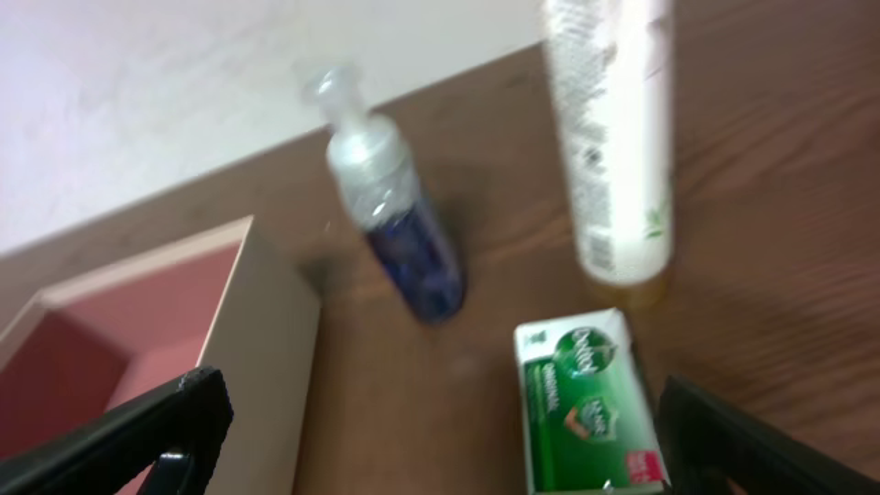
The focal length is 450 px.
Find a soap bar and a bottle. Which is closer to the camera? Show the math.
Soap bar: at (594, 454), depth ≈ 18.4 cm
Bottle: at (389, 208), depth ≈ 23.9 cm
Compare the depths: 18.4 < 23.9
Answer: soap bar
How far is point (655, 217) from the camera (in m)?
0.21
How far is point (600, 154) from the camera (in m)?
0.19
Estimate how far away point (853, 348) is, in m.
0.20
